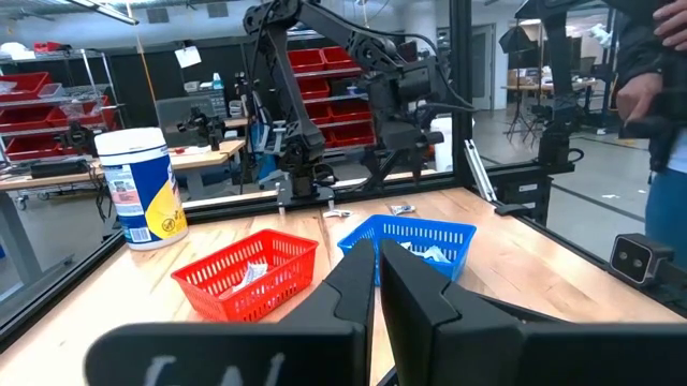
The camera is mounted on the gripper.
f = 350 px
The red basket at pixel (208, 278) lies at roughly 17.3 inches from the camera.
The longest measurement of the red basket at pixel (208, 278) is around 6.2 inches.
